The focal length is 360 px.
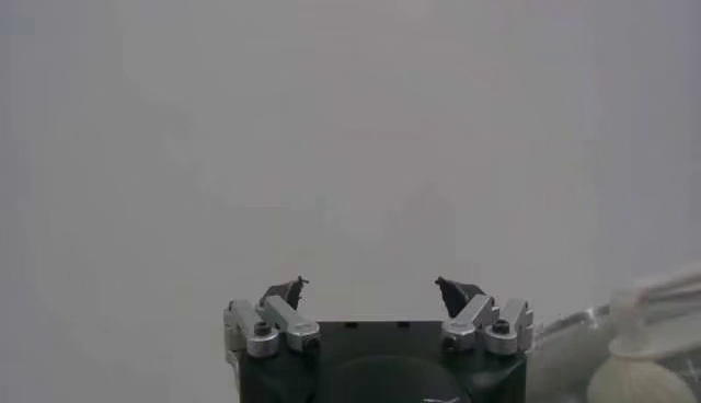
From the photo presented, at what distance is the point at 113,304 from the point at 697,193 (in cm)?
85.4

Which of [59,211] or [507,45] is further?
[507,45]

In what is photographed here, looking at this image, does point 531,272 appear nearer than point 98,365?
No

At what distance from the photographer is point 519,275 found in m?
0.516

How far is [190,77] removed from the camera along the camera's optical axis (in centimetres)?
42.0

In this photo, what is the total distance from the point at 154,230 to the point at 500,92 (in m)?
0.482

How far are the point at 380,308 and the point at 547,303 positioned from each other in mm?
256

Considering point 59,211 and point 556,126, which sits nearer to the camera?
point 59,211

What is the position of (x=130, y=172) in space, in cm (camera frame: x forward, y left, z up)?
(41.3, 25.3, 4.0)

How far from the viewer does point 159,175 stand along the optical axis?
0.419 meters

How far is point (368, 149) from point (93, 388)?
1.408ft

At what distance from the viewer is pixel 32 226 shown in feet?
1.298

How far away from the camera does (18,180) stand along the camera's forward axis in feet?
1.285

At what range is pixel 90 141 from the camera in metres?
0.404

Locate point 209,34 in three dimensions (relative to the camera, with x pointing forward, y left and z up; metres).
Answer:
(0.424, 0.166, 0.204)

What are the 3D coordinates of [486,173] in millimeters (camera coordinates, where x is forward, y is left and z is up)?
(500, -189, 47)

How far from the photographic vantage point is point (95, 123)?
1.326 feet

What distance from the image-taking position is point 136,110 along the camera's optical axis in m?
0.411

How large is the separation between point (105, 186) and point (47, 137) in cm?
7.8

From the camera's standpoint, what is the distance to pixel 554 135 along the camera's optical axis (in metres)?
0.520

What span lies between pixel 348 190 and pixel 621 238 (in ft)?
1.422
